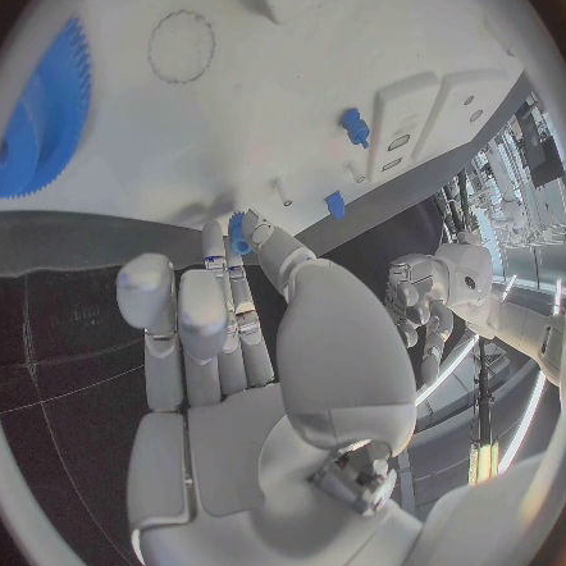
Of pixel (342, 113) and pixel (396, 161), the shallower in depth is pixel (342, 113).
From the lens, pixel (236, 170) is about 0.104m away.
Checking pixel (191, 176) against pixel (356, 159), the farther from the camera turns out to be pixel (356, 159).
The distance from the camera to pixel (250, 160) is 0.101m.
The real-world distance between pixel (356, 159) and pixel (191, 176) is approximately 0.146m.
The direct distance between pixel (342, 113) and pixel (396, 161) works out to 0.114m.
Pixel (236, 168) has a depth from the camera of 0.102m.
